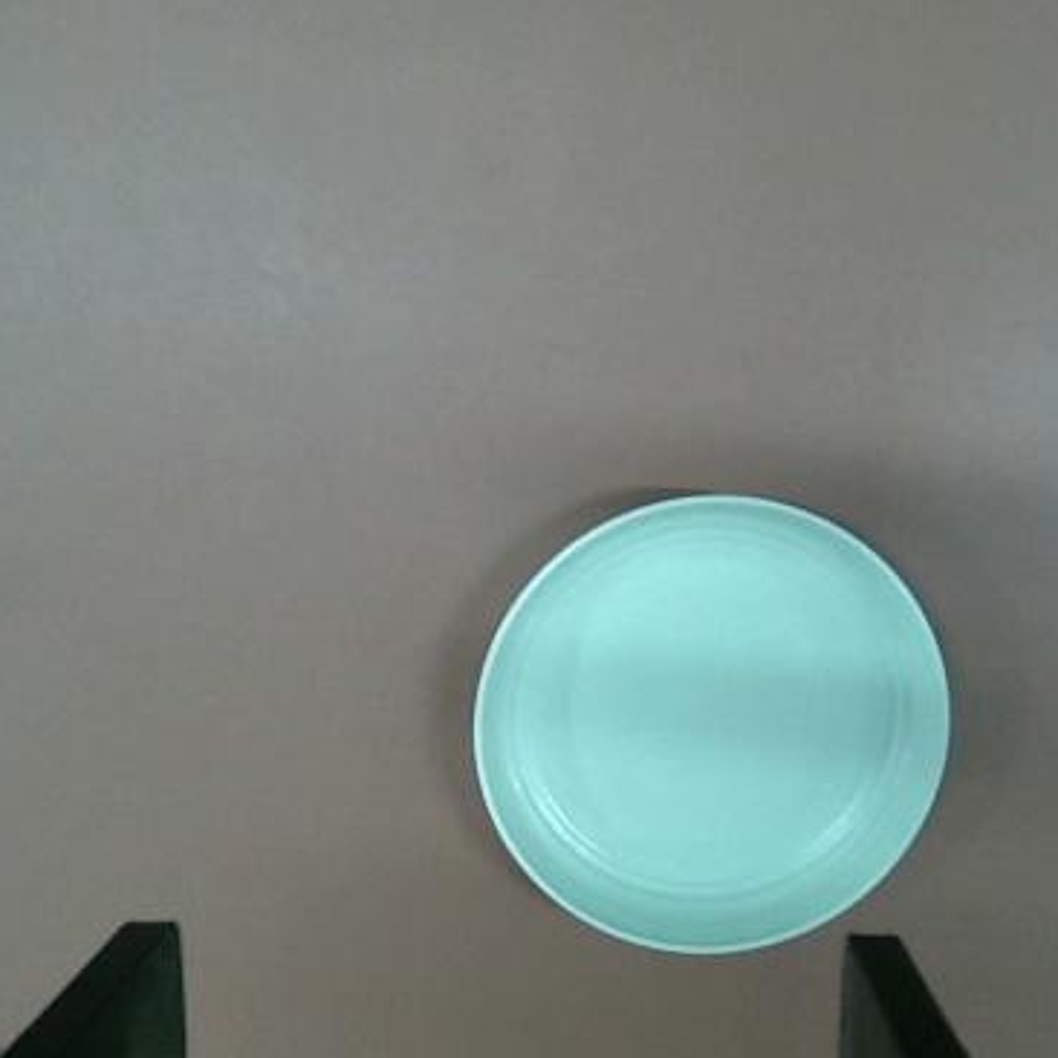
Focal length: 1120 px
Query: How broad is the blue plate at (712, 709)?
A) 39.6 cm B) 19.9 cm
Result: B) 19.9 cm
